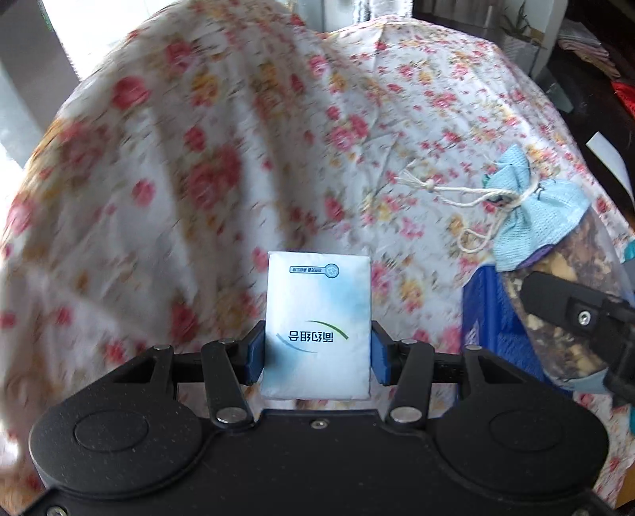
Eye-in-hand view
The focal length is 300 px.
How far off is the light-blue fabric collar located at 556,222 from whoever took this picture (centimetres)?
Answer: Approx. 8.4 cm
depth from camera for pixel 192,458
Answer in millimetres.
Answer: Approx. 43 mm
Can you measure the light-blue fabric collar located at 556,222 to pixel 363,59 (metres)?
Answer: Approx. 0.435 m
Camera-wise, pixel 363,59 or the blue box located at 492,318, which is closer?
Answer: The blue box located at 492,318
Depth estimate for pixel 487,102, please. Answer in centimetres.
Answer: Approx. 34.9 cm
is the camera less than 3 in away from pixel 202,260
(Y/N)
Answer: N
